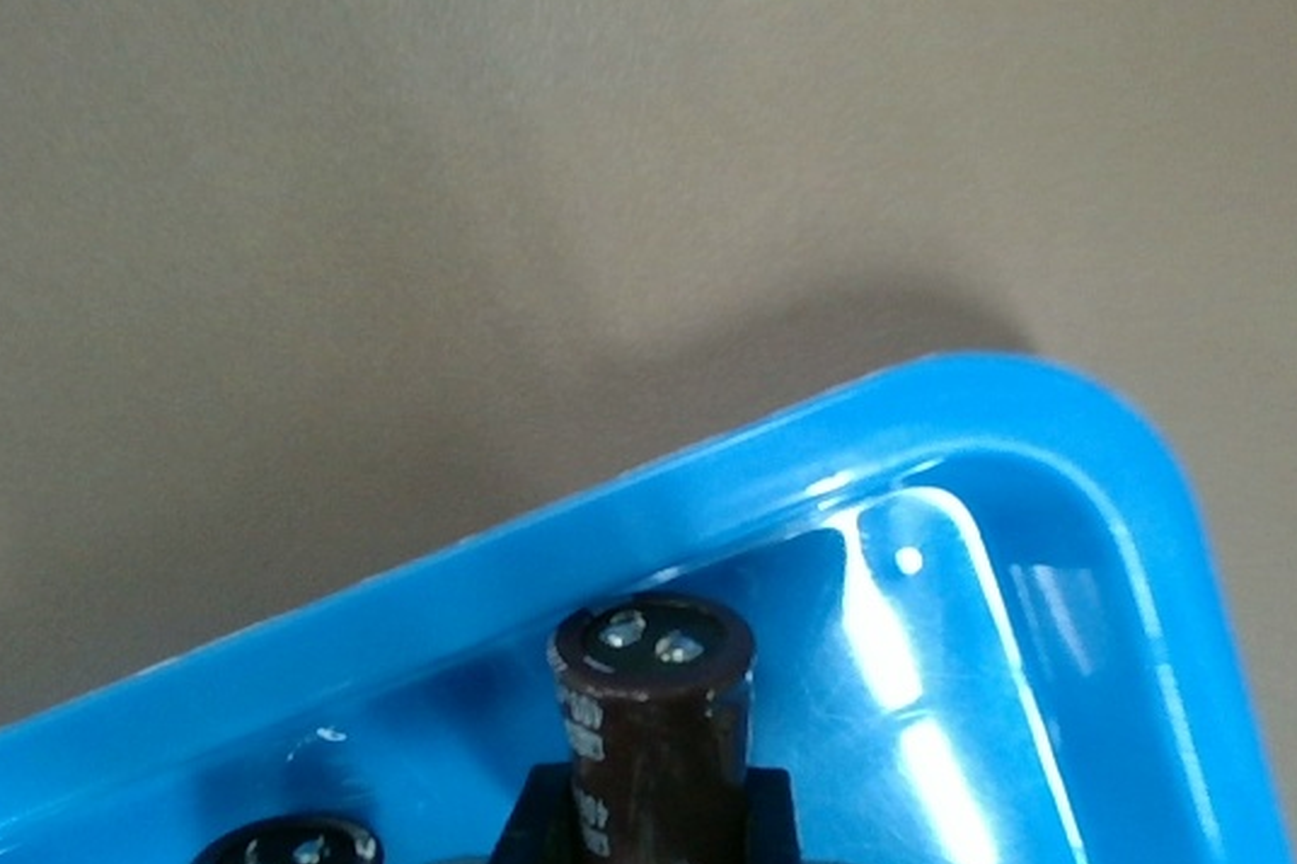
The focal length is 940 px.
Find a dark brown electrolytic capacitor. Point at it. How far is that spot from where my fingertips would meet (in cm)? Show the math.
Where the fingertips would meet: pixel (657, 856), depth ≈ 16.4 cm
Dark brown electrolytic capacitor: pixel (652, 671), depth ≈ 12.8 cm
Forward = object depth - fingertip depth = 12.8 - 16.4 = -3.6 cm
Right of the fingertips ≈ 0.2 cm
Down from the fingertips ≈ -3.9 cm
Total distance = √(forward² + right² + down²) = √((-3.6)² + 0.2² + (-3.9)²) = 5.3 cm
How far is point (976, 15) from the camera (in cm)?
14.8
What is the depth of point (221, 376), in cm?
15.2
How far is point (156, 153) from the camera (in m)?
0.144
